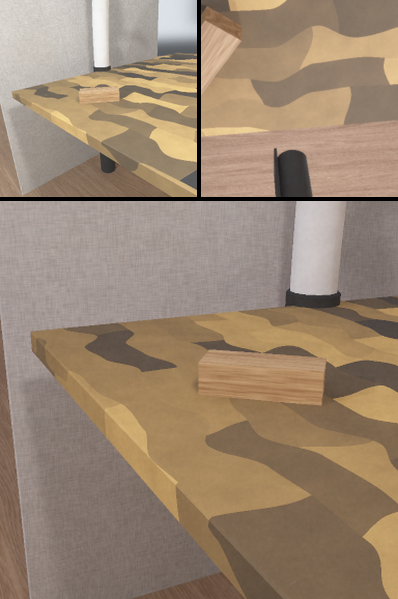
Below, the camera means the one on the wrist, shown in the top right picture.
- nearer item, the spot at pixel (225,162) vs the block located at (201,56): the block located at (201,56)
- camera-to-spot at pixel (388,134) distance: 1.52 m
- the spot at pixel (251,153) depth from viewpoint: 1.51 m
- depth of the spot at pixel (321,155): 1.57 m
